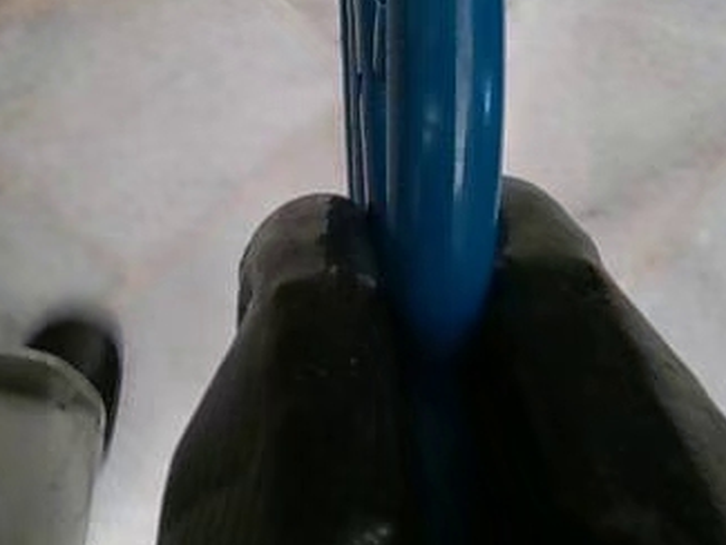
**What's the distance from my viewpoint to point (132, 324) in centimetres? Number only.**
63.8

**i need the depth for point (90, 182)
In centimetres, please. Number only.**
62.9

**Estimate the camera's range to point (59, 295). In centimetres, please. Number only.**
62.6

**What's the camera's distance to point (217, 206) in centimetres? Number only.**
65.0

